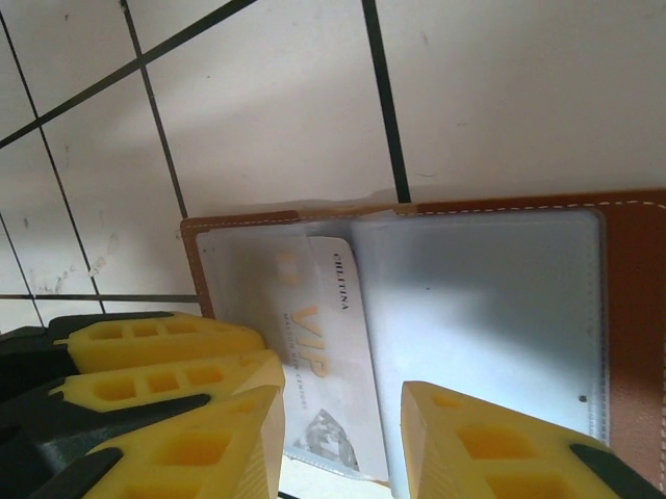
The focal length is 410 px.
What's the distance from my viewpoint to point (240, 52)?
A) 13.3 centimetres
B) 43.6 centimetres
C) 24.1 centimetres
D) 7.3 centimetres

A

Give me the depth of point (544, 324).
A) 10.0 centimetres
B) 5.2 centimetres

A

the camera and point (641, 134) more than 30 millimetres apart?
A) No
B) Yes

B

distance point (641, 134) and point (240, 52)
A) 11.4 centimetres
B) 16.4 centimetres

A

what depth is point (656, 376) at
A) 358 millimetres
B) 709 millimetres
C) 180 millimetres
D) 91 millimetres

D

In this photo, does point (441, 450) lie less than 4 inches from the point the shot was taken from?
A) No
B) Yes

B

